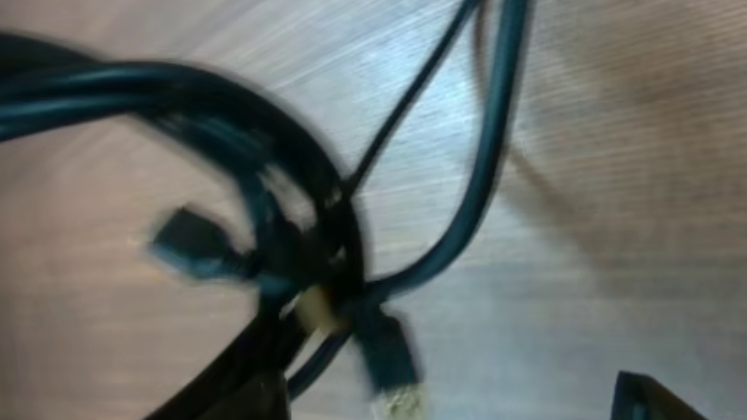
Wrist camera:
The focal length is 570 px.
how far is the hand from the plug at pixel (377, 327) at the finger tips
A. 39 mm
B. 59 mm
B
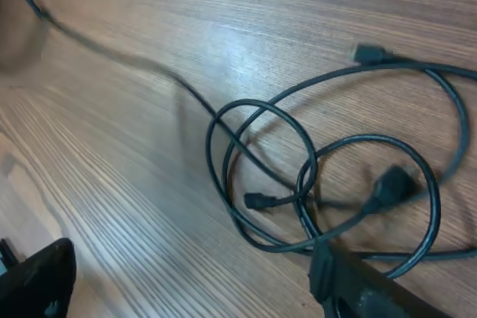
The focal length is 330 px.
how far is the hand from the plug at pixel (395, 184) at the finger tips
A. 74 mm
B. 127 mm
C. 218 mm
C
